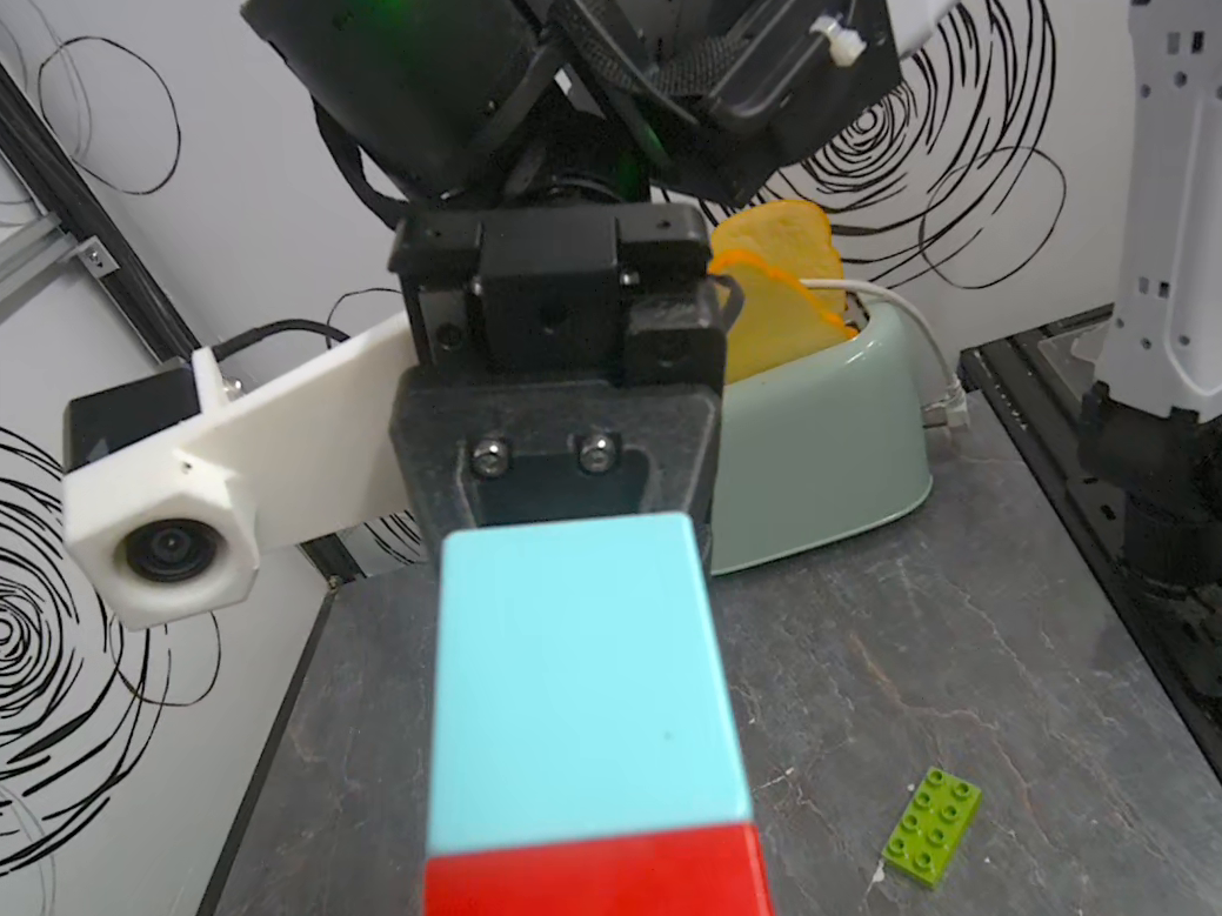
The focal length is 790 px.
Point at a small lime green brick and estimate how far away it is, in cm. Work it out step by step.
Location: (927, 838)
Endpoints: (907, 874), (958, 778)
Span in the image = sqrt((958 - 907)^2 + (874 - 778)^2) = 109 px
True span: about 6.2 cm
Depth = focal length * true span / span in the image = 790 * 6.2 / 109 = 44.9 cm
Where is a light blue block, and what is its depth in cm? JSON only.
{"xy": [582, 740], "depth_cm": 8.1}
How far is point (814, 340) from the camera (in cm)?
56.8
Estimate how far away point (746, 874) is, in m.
0.073
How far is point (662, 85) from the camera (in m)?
0.223
